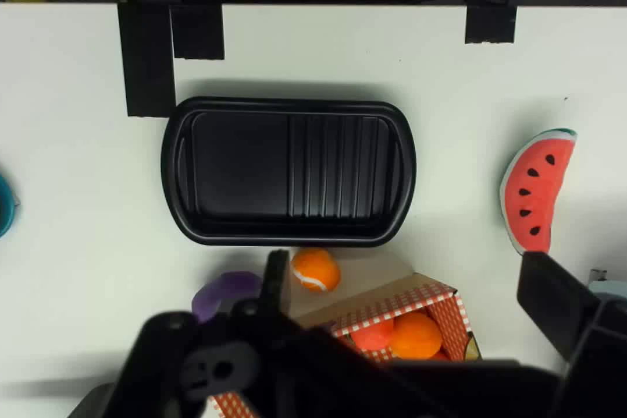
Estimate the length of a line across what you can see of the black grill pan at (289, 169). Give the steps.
Actual size: about 25.9 cm
Edges: (160, 169), (416, 176)
Apparent size = sqrt((416 - 160)^2 + (176 - 169)^2) = 256 px
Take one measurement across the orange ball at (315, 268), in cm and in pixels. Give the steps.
Actual size: about 4.5 cm
Edges: (315, 248), (315, 291)
Apparent size = 291 - 248 = 43 px
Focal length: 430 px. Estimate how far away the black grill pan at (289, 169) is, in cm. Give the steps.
Distance from the camera = focal length * actual size / apparent size = 430 * 25.9 / 256 = 43.5 cm
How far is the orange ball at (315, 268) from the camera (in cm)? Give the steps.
Distance from the camera = focal length * actual size / apparent size = 430 * 4.5 / 43 = 45.0 cm
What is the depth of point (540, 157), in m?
0.412
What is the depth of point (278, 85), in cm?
43.1
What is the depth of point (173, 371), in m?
0.091
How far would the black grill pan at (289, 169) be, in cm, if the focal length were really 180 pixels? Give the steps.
Distance from the camera = focal length * actual size / apparent size = 180 * 25.9 / 256 = 18.2 cm
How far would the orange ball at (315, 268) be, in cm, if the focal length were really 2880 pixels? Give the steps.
Distance from the camera = focal length * actual size / apparent size = 2880 * 4.5 / 43 = 301.4 cm
